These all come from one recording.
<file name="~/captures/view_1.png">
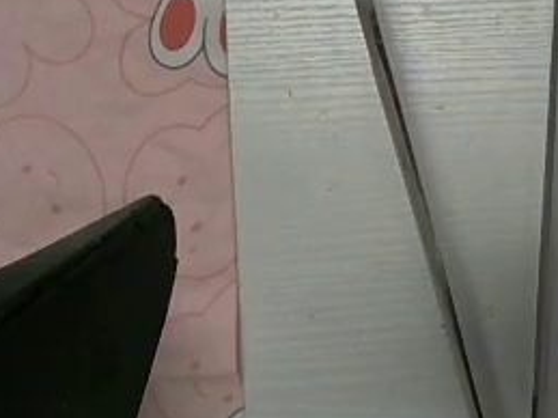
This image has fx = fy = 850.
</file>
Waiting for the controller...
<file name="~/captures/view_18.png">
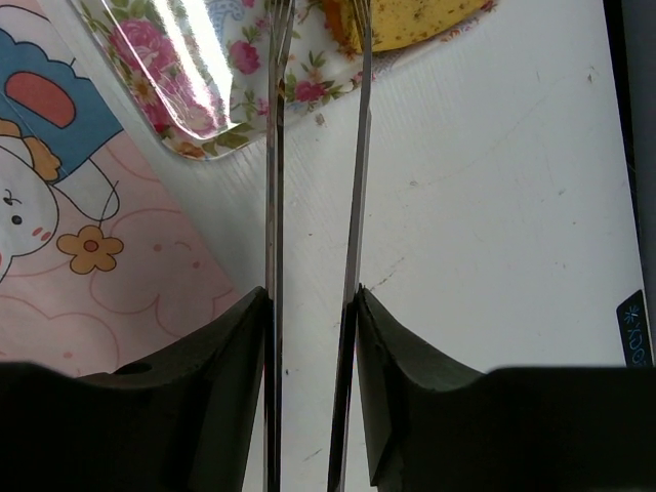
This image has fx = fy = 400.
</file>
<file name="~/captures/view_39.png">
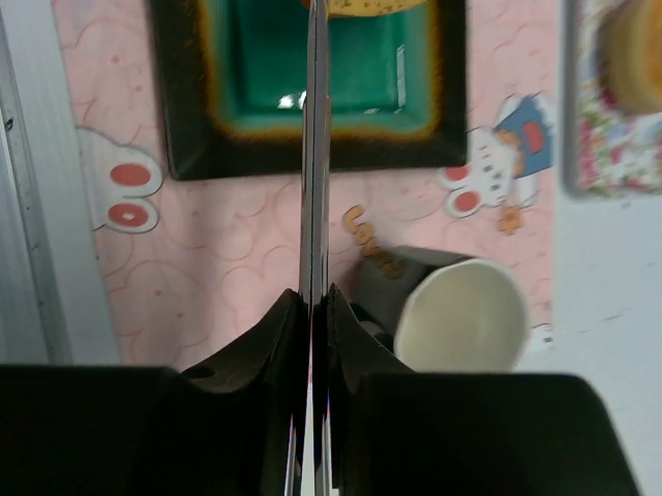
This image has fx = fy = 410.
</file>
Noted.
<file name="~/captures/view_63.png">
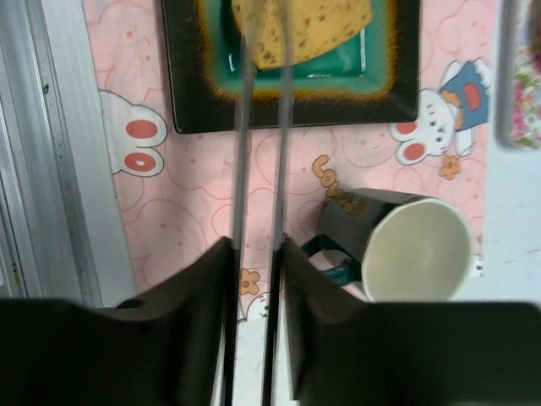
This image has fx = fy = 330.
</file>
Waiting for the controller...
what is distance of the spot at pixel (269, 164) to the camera roughly 28.8 centimeters
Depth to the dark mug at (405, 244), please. roughly 22.6 centimeters
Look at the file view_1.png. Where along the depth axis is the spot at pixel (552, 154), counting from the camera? roughly 31.9 centimeters
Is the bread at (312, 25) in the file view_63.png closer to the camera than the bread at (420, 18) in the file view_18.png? nope
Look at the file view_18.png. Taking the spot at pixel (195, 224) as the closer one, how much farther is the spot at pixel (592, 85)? roughly 7.0 centimeters
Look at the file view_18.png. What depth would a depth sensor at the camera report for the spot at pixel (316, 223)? roughly 24.2 centimeters
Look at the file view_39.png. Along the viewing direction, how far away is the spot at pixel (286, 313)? roughly 11.6 centimeters
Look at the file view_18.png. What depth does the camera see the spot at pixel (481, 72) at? roughly 25.4 centimeters
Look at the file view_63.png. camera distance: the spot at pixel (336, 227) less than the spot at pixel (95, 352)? nope
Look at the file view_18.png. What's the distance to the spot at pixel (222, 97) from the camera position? roughly 20.3 centimeters
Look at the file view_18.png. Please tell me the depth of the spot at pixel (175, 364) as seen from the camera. roughly 7.7 centimeters
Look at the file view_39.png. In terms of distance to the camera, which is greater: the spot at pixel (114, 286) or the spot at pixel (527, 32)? the spot at pixel (527, 32)
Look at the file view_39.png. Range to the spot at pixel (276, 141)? roughly 26.5 centimeters
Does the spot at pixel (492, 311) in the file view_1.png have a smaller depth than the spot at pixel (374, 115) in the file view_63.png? nope
